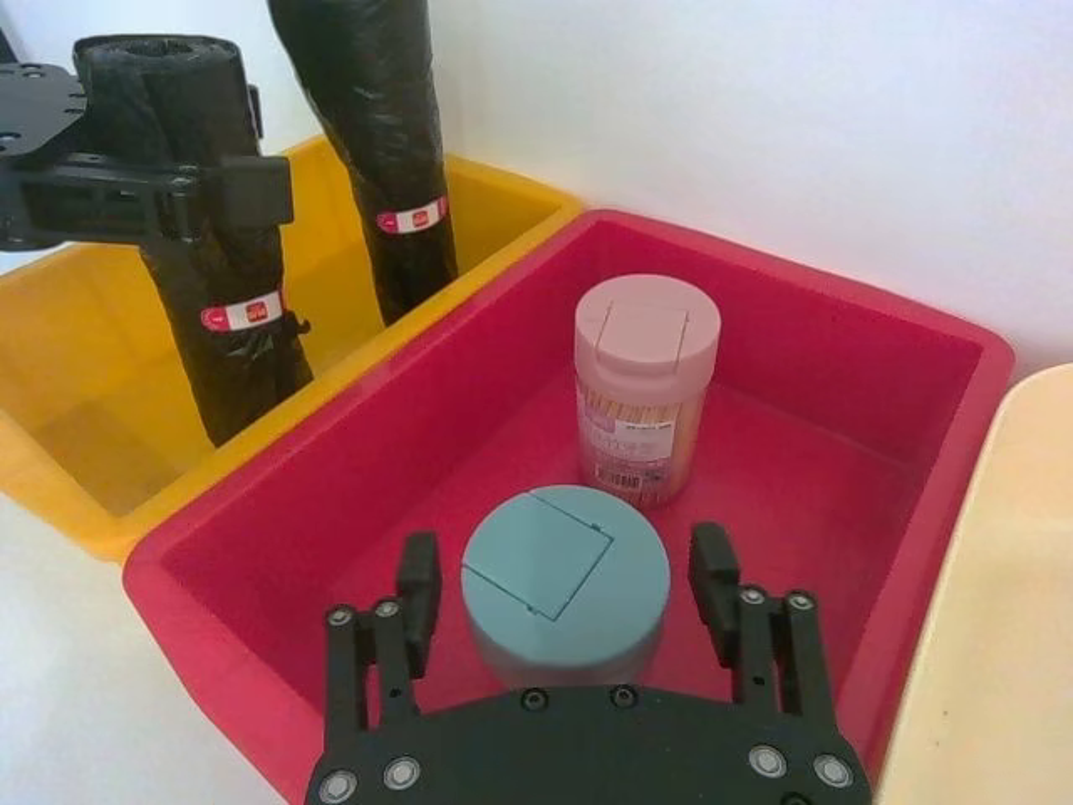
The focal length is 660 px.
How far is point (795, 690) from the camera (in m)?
0.127
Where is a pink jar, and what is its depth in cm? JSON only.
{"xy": [646, 327], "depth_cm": 22.1}
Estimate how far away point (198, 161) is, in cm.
19.2
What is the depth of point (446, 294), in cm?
26.0
